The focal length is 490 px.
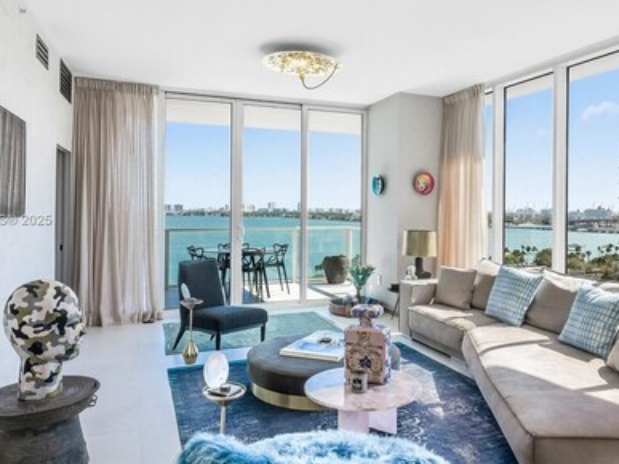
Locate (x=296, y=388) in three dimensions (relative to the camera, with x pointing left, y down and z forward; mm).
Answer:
(68, 982, 3145)

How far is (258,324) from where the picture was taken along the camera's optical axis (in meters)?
4.69

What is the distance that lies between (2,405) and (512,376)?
2.64 metres

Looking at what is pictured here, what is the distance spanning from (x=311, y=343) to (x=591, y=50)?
355 centimetres

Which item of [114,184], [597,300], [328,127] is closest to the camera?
[597,300]

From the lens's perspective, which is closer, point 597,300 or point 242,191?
point 597,300

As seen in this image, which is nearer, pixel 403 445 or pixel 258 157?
pixel 403 445

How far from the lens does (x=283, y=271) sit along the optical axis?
23.1 feet

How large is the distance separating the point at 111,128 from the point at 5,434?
390 centimetres

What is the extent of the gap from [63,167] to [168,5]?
275 cm

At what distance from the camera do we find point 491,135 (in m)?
5.52

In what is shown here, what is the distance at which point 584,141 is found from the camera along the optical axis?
4375mm

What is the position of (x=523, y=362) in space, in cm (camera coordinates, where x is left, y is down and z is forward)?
(-134, 81, 295)

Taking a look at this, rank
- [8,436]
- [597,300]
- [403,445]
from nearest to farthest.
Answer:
[403,445] → [8,436] → [597,300]

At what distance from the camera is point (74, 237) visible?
570 centimetres

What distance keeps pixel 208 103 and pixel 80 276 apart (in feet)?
8.34

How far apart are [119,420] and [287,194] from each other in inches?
157

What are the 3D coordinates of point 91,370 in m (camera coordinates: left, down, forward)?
(1.74, 1.12, 4.22)

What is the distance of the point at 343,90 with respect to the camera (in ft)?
19.5

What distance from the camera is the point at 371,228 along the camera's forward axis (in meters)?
6.75

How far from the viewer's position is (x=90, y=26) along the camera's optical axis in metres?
4.08

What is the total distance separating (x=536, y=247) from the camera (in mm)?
4972

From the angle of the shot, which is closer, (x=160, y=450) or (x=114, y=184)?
(x=160, y=450)
